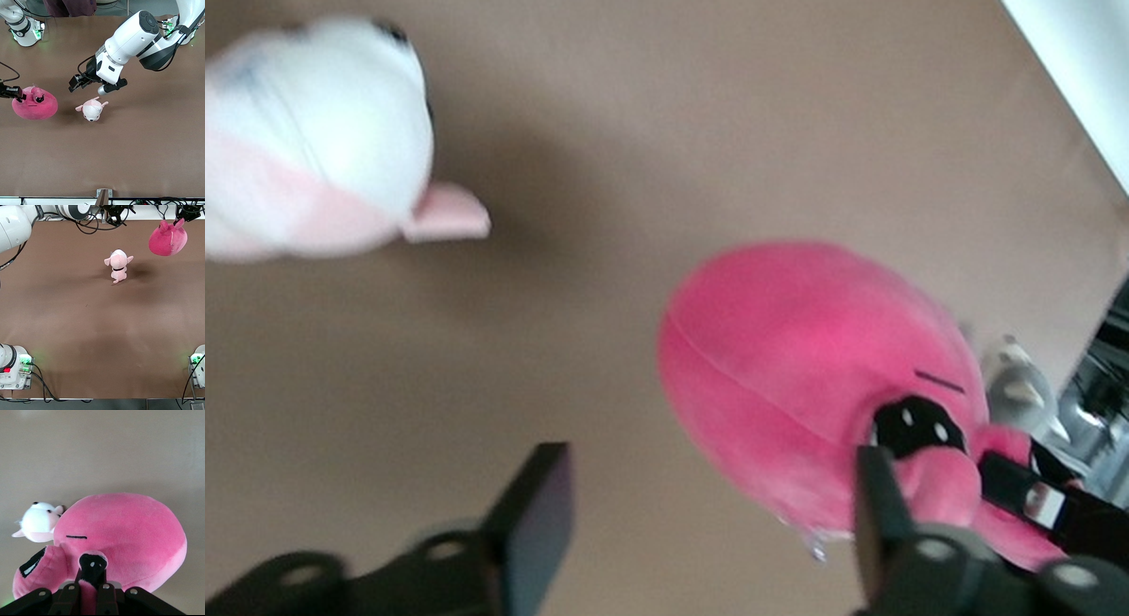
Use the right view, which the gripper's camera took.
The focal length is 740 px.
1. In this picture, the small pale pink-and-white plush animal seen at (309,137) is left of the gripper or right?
left
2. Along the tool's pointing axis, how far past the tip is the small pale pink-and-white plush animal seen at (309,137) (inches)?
5.7
